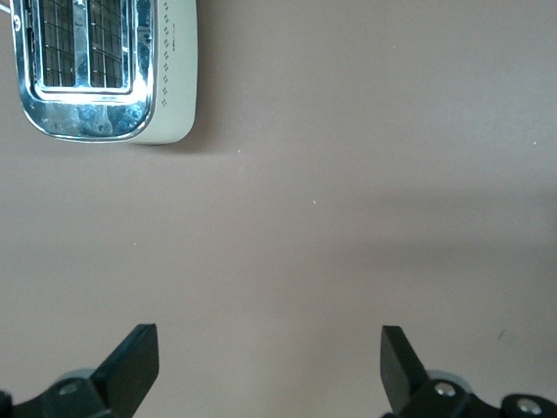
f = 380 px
Q: Estimate the distance between the camera and the spot at pixel (140, 396). Report lengths in m. Use a full sentence.
A: By my estimate, the spot at pixel (140, 396) is 0.14 m from the camera.
Q: What distance is the spot at pixel (80, 399) from the camera at (m)? Use a full sentence.
A: The estimated depth of the spot at pixel (80, 399) from the camera is 0.11 m.
Q: Please tell me the depth of the spot at pixel (328, 211) as seen from the camera. Report lengths in m. Use a full sentence.
A: The spot at pixel (328, 211) appears at a camera distance of 0.59 m.
Q: Give me the depth of the spot at pixel (292, 64). Report lengths in m. Use a full sentence.
A: The spot at pixel (292, 64) lies at roughly 0.56 m from the camera.
